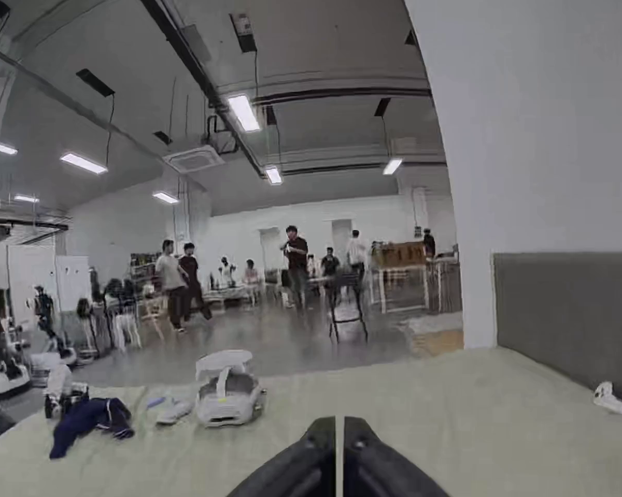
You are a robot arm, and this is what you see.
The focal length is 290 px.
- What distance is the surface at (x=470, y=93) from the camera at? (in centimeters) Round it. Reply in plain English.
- The distance from the camera to the surface at (x=470, y=93) is 113 centimeters.
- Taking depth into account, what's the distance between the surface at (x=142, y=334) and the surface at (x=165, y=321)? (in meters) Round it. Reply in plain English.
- Measured point to point, the surface at (x=142, y=334) and the surface at (x=165, y=321) are 0.68 meters apart.
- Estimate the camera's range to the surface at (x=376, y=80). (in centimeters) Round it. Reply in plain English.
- Relative to the camera, the surface at (x=376, y=80) sits at a depth of 574 centimeters.
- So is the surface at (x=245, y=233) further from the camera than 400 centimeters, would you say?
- yes
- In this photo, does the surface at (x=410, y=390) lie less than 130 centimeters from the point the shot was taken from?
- yes
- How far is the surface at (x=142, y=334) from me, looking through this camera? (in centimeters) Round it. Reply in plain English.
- In camera coordinates, the surface at (x=142, y=334) has a depth of 411 centimeters.
